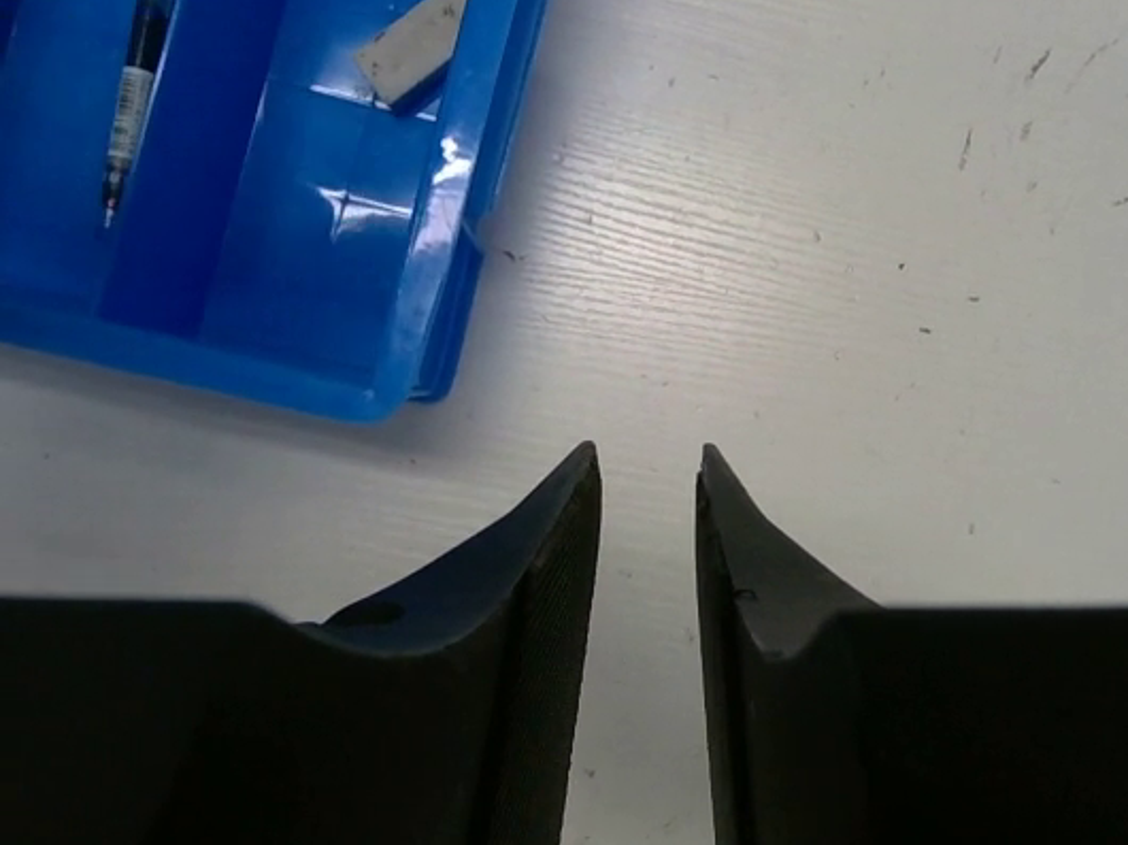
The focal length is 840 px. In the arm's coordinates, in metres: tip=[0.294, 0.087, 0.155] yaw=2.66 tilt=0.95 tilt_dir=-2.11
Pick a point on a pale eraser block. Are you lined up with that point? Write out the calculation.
Pale eraser block: at (416, 41)
Going straight down, the gripper lands at: (633, 444)
Error right in the picture ~ -0.073 m
Error up in the picture ~ 0.133 m
Picture right, in the arm's axes = (cos(yaw), sin(yaw)) = (cos(2.66), sin(2.66)) = (-0.886, 0.463)
Picture up, in the arm's axes = (-sin(yaw), cos(yaw)) = (-0.463, -0.886)
Move = error right * picture right + error up * picture up = -0.073 * (-0.886, 0.463) + 0.133 * (-0.463, -0.886) = (0.003, -0.152) m
Target = tip + move = (0.294, 0.087) + (0.003, -0.152) = (0.297, -0.065) m
Distance to move = sqrt(0.003**2 + (-0.152)**2) = 0.152 m
Lined up (within 0.02 m)? 0.152 >= 0.02, so no
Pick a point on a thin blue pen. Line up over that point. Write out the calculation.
Thin blue pen: at (135, 52)
Going straight down, the gripper lands at: (633, 444)
Error right in the picture ~ -0.165 m
Error up in the picture ~ 0.127 m
Picture right, in the arm's axes = (cos(yaw), sin(yaw)) = (cos(2.66), sin(2.66)) = (-0.886, 0.463)
Picture up, in the arm's axes = (-sin(yaw), cos(yaw)) = (-0.463, -0.886)
Move = error right * picture right + error up * picture up = -0.165 * (-0.886, 0.463) + 0.127 * (-0.463, -0.886) = (0.087, -0.189) m
Target = tip + move = (0.294, 0.087) + (0.087, -0.189) = (0.381, -0.102) m
Distance to move = sqrt(0.087**2 + (-0.189)**2) = 0.208 m
Lined up already (within 0.02 m)? 0.208 >= 0.02, so no
